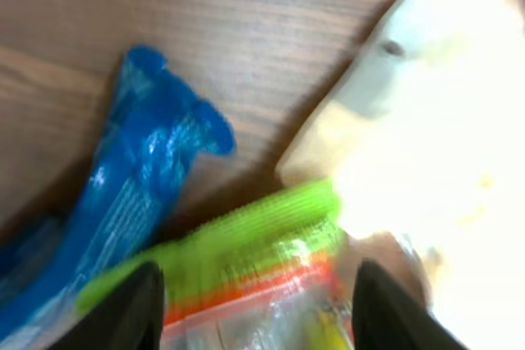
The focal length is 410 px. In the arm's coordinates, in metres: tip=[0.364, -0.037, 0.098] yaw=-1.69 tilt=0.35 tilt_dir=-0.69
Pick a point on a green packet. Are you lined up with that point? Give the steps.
Green packet: pixel (278, 236)
Going straight down, the gripper lands at: (208, 172)
Offset right in the image ≈ 0.024 m
Offset up in the image ≈ -0.016 m
Image right, in the arm's axes = (cos(yaw), sin(yaw)) = (cos(-1.69), sin(-1.69)) = (-0.119, -0.993)
Image up, in the arm's axes = (-sin(yaw), cos(yaw)) = (0.993, -0.119)
Move = offset right × image right + offset up × image up = 0.024 × (-0.119, -0.993) + (-0.016) × (0.993, -0.119) = (-0.019, -0.022) m
New position = tip + move = (0.364, -0.037) + (-0.019, -0.022) = (0.345, -0.059) m
Distance to move = √((-0.019)² + (-0.022)²) = 0.029 m
Lined up (within 0.02 m)? 0.029 ≥ 0.02, so no
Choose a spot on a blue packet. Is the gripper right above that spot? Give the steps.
Blue packet: pixel (4, 312)
Going straight down, the gripper lands at: (208, 172)
Offset right in the image ≈ -0.081 m
Offset up in the image ≈ -0.041 m
Image right, in the arm's axes = (cos(yaw), sin(yaw)) = (cos(-1.69), sin(-1.69)) = (-0.119, -0.993)
Image up, in the arm's axes = (-sin(yaw), cos(yaw)) = (0.993, -0.119)
Move = offset right × image right + offset up × image up = -0.081 × (-0.119, -0.993) + (-0.041) × (0.993, -0.119) = (-0.031, 0.085) m
New position = tip + move = (0.364, -0.037) + (-0.031, 0.085) = (0.333, 0.048) m
Distance to move = √((-0.031)² + 0.085²) = 0.090 m
Lined up (within 0.02 m)? 0.090 ≥ 0.02, so no
